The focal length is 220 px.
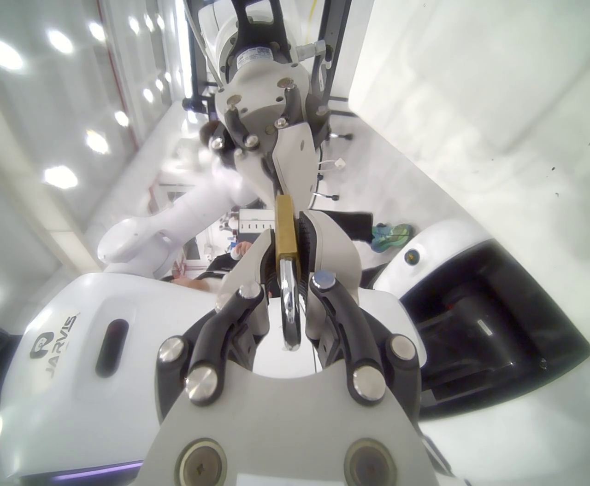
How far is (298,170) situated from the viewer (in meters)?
0.131

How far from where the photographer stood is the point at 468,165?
0.785 ft

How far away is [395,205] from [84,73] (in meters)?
4.655

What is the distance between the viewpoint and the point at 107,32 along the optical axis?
3.111 m

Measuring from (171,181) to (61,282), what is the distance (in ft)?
7.730

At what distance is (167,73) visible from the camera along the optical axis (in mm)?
4461

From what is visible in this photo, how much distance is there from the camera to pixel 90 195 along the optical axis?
3491 mm

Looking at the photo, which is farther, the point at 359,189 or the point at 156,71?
the point at 156,71

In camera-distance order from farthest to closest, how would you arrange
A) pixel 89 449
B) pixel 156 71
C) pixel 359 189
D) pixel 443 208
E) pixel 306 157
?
pixel 156 71 → pixel 359 189 → pixel 443 208 → pixel 89 449 → pixel 306 157

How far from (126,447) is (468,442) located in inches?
26.66

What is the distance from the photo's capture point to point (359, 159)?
163.3cm

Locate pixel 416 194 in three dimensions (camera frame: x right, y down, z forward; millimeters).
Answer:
(612, -182, 1087)

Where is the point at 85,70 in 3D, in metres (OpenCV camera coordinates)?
(-3.124, -2.406, 3.002)

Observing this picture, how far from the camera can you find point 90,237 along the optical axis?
3.363 m

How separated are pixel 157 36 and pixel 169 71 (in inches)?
24.75

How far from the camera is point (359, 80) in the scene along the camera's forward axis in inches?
17.92

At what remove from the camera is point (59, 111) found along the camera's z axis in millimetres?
2756

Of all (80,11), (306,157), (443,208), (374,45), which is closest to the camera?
(306,157)

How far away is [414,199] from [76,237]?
390.4 centimetres

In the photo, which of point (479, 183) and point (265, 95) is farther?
point (479, 183)

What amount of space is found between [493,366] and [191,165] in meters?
4.706

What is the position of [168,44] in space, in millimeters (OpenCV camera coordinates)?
(-2429, -3620, 4054)

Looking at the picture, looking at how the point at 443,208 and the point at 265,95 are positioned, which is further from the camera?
the point at 443,208
